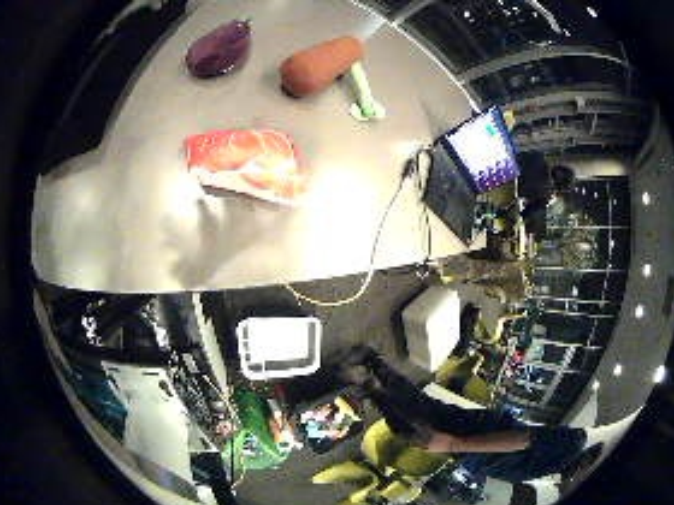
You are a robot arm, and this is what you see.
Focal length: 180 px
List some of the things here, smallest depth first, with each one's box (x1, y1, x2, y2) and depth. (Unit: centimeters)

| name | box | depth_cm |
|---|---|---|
| salmon fillet package | [185, 130, 306, 204] | 18.3 |
| black laptop | [424, 106, 520, 243] | 54.5 |
| white plastic bin | [236, 317, 323, 380] | 75.9 |
| yellow chair | [486, 183, 515, 209] | 93.8 |
| white box | [402, 286, 460, 373] | 117.6 |
| yellow chair | [433, 351, 484, 387] | 193.0 |
| yellow chair | [474, 313, 525, 344] | 250.7 |

